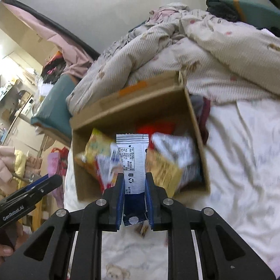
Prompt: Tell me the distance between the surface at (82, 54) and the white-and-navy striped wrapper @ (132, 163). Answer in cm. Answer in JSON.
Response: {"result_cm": 118.6}

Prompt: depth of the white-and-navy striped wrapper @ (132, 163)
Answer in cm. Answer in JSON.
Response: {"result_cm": 11.4}

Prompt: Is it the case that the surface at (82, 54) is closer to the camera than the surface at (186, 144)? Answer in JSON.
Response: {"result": false}

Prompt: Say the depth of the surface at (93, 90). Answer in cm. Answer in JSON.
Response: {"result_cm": 46.8}

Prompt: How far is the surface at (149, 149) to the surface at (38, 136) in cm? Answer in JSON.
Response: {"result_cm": 286.8}

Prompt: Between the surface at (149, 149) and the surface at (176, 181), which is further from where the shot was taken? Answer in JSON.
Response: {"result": "surface at (149, 149)"}

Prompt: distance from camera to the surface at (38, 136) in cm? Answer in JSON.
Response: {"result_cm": 217.0}

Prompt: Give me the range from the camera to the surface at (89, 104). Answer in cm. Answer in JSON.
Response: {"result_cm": 50.4}

